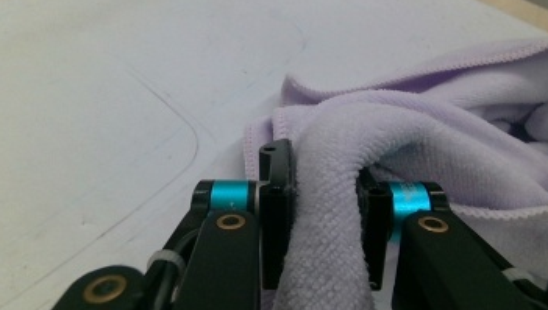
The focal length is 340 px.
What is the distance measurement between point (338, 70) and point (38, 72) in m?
0.206

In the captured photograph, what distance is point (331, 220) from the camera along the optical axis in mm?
80

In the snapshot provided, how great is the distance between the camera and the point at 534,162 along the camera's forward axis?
5.71 inches

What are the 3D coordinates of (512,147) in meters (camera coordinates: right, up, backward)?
(0.102, 0.003, -0.142)

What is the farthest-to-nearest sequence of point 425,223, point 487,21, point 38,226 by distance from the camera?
point 487,21, point 38,226, point 425,223

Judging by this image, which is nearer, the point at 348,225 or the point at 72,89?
the point at 348,225

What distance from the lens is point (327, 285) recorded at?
7.4 centimetres

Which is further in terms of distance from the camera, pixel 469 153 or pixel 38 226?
pixel 38 226

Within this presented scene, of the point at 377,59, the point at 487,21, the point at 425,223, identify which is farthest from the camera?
the point at 487,21

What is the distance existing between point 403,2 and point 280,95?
0.631 feet

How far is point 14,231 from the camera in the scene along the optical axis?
0.160m

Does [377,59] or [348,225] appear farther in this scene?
[377,59]

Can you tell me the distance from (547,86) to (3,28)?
1.140ft

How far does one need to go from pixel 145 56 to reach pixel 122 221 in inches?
5.09

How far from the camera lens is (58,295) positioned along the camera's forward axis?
14.5 cm

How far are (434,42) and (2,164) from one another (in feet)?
1.057

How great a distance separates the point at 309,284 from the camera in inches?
2.92

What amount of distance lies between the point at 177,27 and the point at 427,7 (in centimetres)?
23.9

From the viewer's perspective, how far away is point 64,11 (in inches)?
10.50

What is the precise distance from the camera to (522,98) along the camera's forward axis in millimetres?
166

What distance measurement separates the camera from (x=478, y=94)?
0.527ft

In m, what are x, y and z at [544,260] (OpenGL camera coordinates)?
(0.094, -0.037, -0.116)

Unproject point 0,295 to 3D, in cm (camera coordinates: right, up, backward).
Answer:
(-11.5, -5.9, -14.3)
